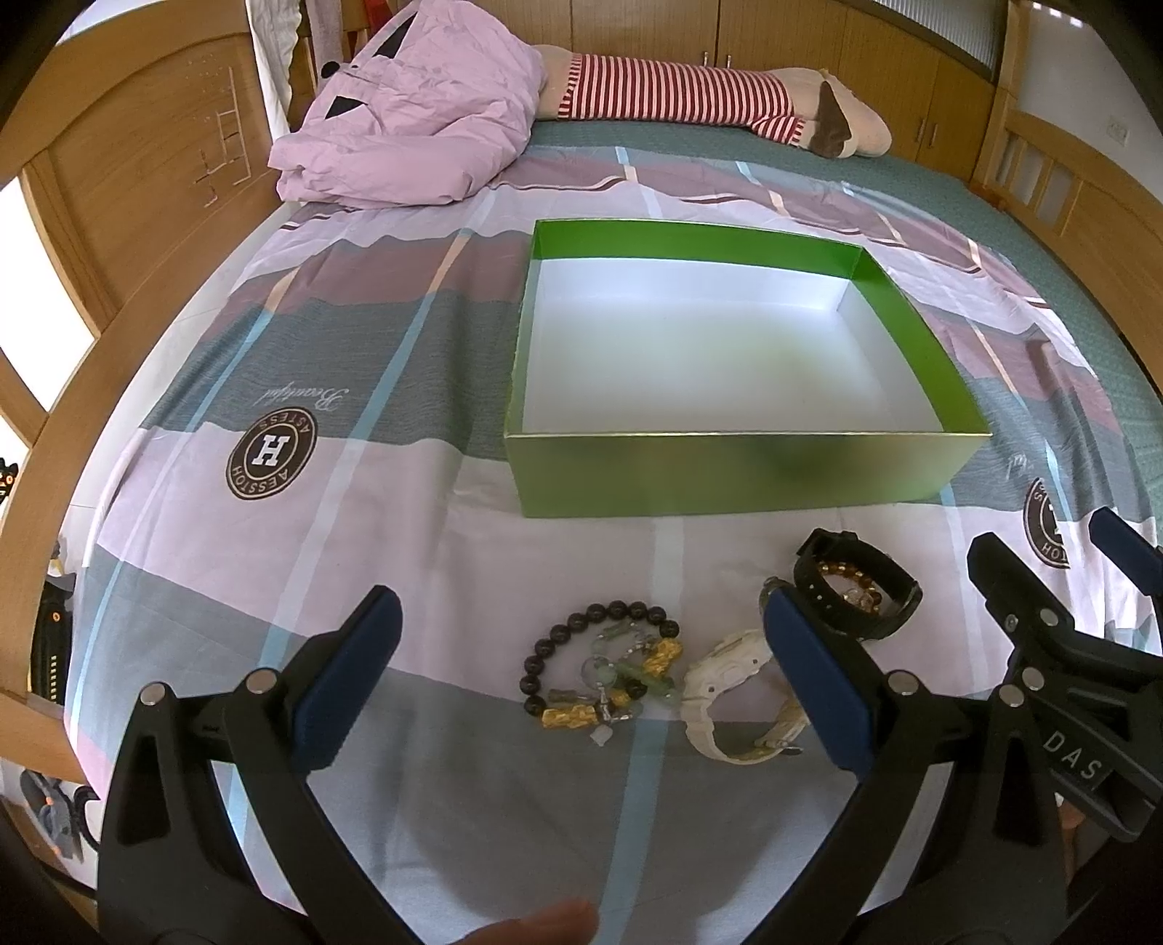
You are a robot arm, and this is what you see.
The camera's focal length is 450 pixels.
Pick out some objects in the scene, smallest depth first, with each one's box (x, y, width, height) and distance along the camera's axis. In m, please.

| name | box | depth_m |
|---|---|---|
| white wristwatch | [680, 630, 128, 135] | 0.159 |
| black wristwatch | [793, 528, 129, 112] | 0.171 |
| black beaded bracelet | [519, 600, 161, 117] | 0.185 |
| brown beaded bracelet | [818, 561, 64, 55] | 0.204 |
| green open box | [504, 220, 486, 297] | 0.301 |
| red striped pillow | [558, 54, 244, 88] | 0.694 |

